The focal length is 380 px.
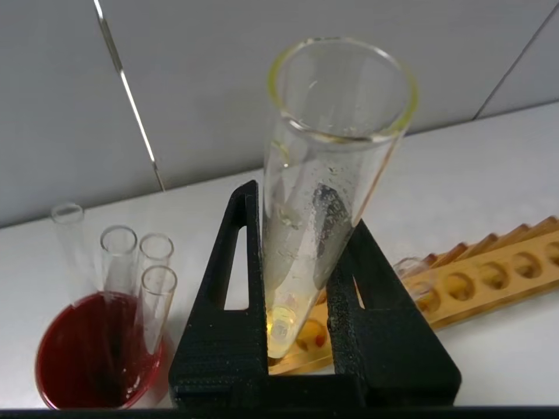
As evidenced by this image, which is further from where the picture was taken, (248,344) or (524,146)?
(524,146)

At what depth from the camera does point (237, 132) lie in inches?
15.04

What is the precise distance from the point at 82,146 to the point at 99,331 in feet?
0.54

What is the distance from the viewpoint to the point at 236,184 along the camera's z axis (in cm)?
42.1

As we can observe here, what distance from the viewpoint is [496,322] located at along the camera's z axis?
0.36 meters

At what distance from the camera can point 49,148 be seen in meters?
0.32

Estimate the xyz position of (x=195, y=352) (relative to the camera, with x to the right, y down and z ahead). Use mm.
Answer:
(-16, 28, 73)

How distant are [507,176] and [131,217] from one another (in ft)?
1.40

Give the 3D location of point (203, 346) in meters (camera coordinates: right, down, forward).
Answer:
(-0.015, 0.027, 0.074)

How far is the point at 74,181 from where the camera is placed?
36.4cm

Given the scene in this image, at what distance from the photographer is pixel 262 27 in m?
0.29

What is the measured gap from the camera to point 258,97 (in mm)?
351

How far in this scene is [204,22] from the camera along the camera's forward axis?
0.27 metres

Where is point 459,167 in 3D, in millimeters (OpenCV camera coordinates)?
(210, -49, 450)

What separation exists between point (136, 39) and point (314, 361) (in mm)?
282

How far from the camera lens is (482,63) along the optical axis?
411 millimetres

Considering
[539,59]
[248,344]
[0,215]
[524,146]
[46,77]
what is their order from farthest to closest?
[524,146]
[539,59]
[0,215]
[46,77]
[248,344]

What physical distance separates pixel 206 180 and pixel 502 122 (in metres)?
0.38

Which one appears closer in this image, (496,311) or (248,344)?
(248,344)

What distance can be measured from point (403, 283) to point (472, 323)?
0.13 m

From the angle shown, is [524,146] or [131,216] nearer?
[131,216]

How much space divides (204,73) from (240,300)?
0.20m

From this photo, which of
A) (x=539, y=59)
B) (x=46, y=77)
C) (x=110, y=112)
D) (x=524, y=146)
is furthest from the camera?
(x=524, y=146)
